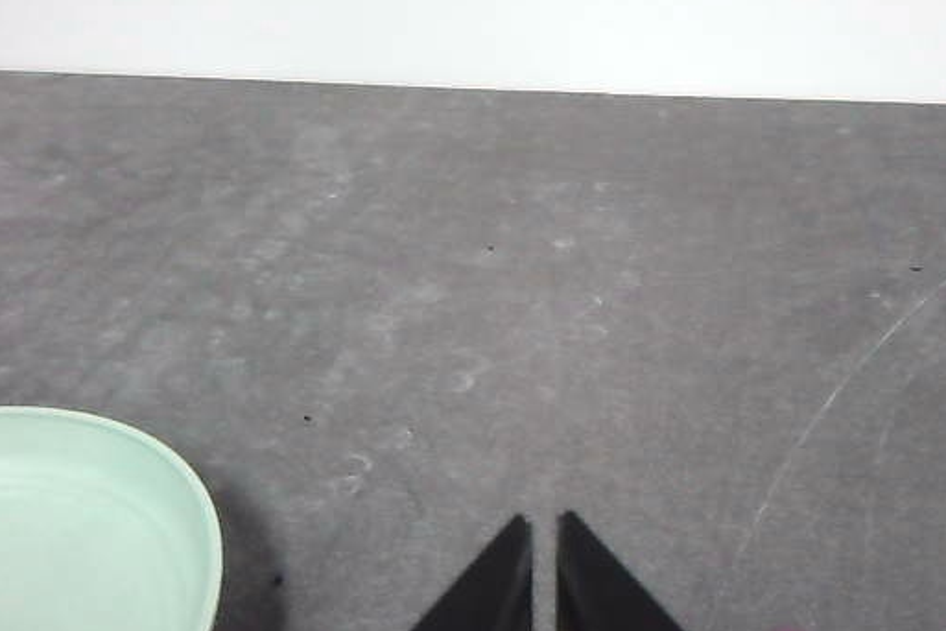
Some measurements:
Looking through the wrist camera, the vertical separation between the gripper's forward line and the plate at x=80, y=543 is 3.5 inches down.
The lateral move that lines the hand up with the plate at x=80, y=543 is 6.0 inches left.
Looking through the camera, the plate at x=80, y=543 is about 10.9 inches away.
